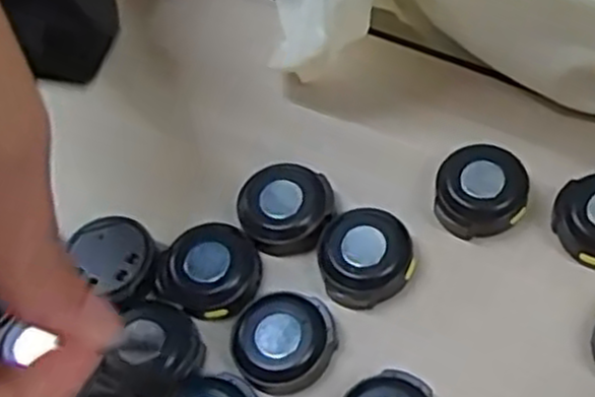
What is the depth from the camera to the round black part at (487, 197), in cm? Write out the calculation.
Opposite edges: (481, 143), (481, 237)
Actual span across the view: about 3.0 cm
Span in the image = 237 - 143 = 94 px
Focal length: about 770 px
Distance = focal length * actual span / span in the image = 770 * 3.0 / 94 = 24.6 cm
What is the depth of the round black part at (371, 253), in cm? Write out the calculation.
Opposite edges: (364, 208), (364, 309)
Actual span across the view: about 3.2 cm
Span in the image = 309 - 208 = 101 px
Distance = focal length * actual span / span in the image = 770 * 3.2 / 101 = 24.4 cm
